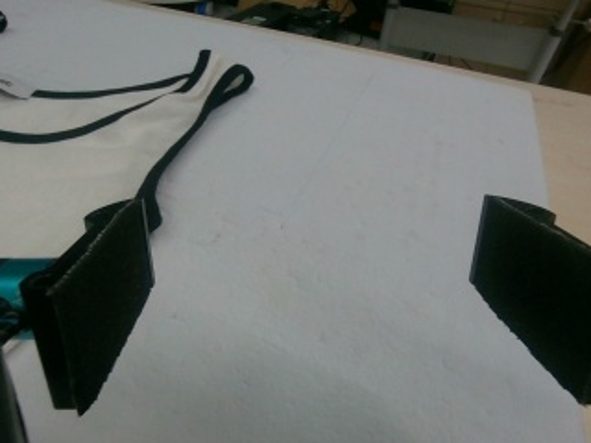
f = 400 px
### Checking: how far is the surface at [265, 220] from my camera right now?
approximately 0.191 metres

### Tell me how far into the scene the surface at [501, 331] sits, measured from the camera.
approximately 0.159 metres

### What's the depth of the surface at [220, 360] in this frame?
approximately 0.135 metres

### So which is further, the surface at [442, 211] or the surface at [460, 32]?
the surface at [460, 32]

